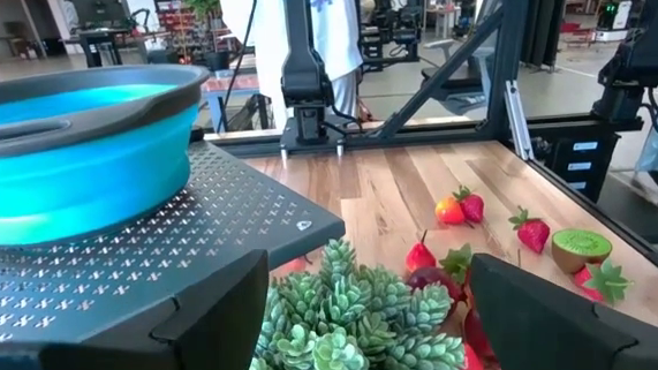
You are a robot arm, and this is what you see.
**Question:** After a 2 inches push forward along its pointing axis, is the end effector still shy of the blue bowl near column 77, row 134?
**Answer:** Yes

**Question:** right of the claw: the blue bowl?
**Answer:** No

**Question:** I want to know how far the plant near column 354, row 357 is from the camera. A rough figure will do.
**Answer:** 5 inches

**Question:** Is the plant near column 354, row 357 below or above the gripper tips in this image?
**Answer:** Below

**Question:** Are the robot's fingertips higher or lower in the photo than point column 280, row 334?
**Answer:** Higher

